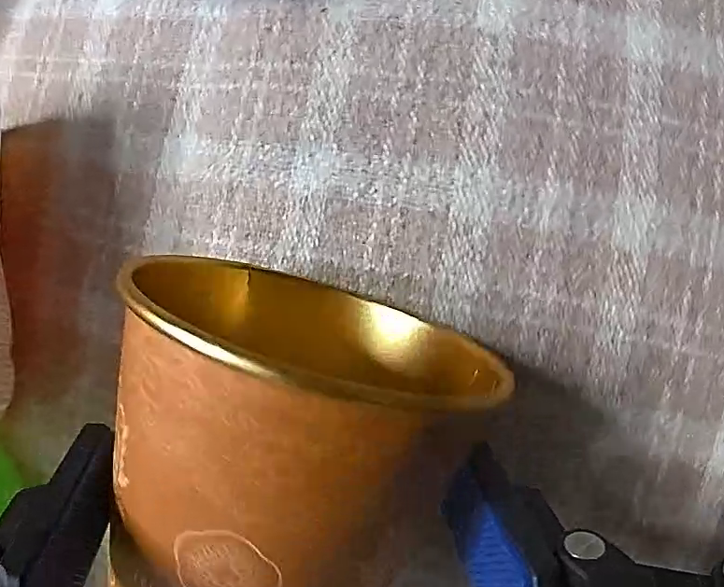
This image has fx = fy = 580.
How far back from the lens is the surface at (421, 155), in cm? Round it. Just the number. 12
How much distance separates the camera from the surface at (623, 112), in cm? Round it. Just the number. 11
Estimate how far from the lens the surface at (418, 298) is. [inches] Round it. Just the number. 5
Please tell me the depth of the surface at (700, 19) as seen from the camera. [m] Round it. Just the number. 0.11
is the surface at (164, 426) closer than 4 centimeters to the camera No.
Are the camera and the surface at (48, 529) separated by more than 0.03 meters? Yes.
